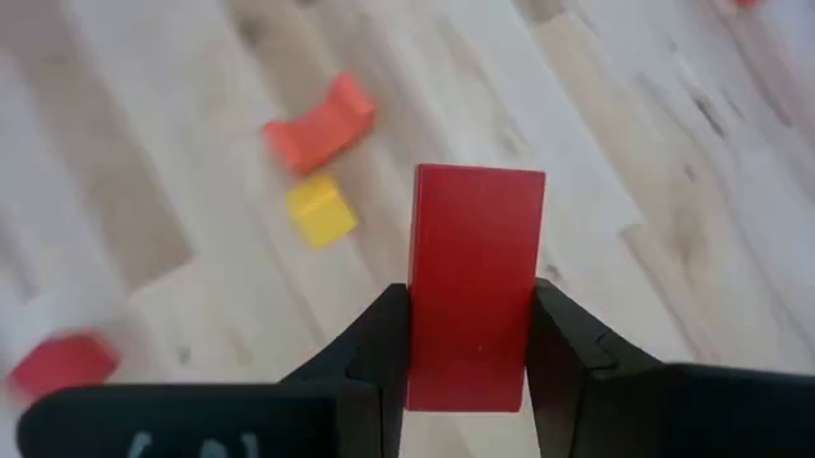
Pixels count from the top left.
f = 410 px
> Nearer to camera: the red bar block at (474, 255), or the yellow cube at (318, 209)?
The red bar block
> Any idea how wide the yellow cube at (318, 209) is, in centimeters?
3.5cm
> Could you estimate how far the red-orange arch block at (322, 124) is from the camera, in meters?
0.251m
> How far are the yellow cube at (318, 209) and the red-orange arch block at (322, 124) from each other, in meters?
0.052m
